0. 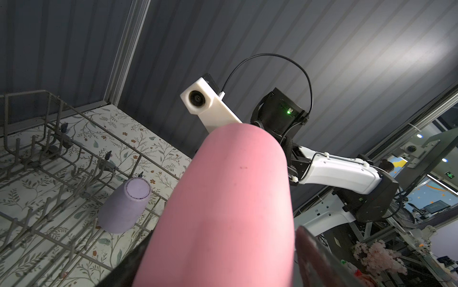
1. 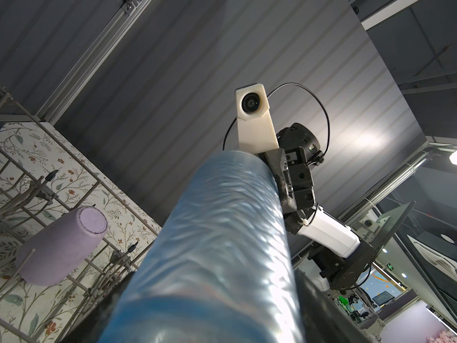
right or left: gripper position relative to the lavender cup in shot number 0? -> right
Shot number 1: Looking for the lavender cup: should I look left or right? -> left
